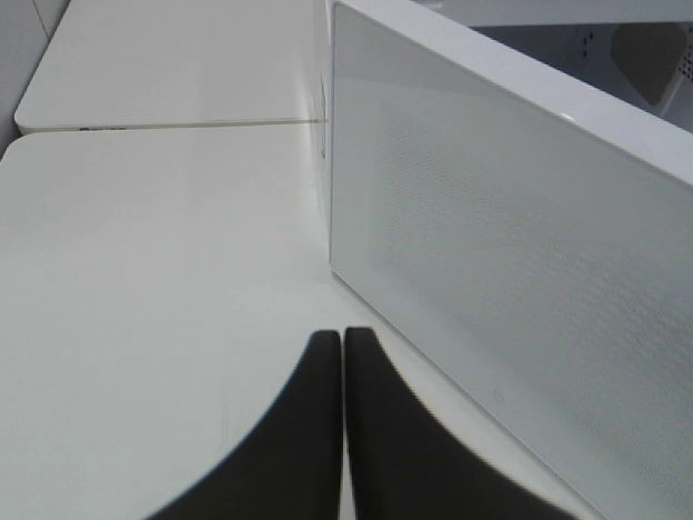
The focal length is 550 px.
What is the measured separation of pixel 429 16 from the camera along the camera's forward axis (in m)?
0.282

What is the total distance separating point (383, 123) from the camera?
0.323 metres

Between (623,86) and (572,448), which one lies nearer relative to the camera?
(572,448)

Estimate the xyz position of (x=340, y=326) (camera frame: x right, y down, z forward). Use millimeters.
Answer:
(-5, 55, 460)

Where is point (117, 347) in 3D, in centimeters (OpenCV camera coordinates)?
(-18.4, 7.0, 44.5)

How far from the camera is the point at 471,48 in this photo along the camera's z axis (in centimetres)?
26.2

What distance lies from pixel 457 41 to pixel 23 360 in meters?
0.398

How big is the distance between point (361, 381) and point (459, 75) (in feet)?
0.666

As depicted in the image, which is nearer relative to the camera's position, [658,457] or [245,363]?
[658,457]

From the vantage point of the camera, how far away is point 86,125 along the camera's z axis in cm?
64.3

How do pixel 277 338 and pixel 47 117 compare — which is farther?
pixel 47 117

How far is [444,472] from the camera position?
0.225ft

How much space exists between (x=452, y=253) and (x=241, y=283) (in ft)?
0.724

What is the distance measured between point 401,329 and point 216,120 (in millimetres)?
364

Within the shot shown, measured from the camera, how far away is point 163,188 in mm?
571

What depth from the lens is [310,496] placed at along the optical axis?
2.53 inches

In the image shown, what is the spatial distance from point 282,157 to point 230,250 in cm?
14.5

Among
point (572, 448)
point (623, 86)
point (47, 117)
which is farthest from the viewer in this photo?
point (47, 117)

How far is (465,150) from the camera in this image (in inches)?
11.09

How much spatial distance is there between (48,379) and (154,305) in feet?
0.311

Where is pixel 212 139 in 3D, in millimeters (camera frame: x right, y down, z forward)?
(-154, -139, 627)

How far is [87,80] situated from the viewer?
707 millimetres

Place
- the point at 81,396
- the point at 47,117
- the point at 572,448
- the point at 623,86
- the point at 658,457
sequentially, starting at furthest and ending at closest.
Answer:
the point at 47,117
the point at 623,86
the point at 81,396
the point at 572,448
the point at 658,457
